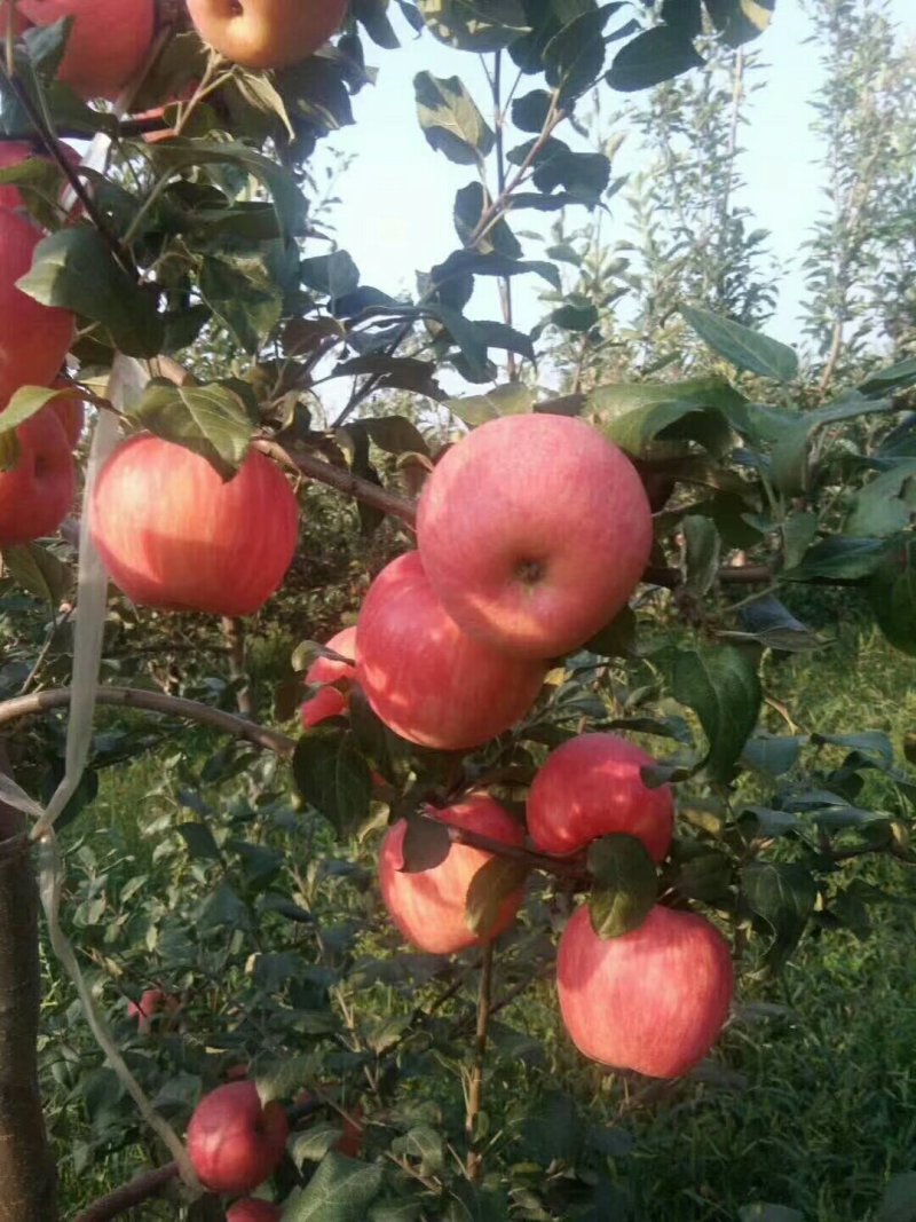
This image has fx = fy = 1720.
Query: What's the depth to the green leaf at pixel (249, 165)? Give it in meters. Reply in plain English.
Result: The depth of the green leaf at pixel (249, 165) is 0.658m.
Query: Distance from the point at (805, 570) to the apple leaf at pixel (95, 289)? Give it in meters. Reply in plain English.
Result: The distance of the apple leaf at pixel (95, 289) from the point at (805, 570) is about 0.287m.
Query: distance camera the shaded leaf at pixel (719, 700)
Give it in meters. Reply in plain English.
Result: Relative to the camera, the shaded leaf at pixel (719, 700) sits at a depth of 0.623m.
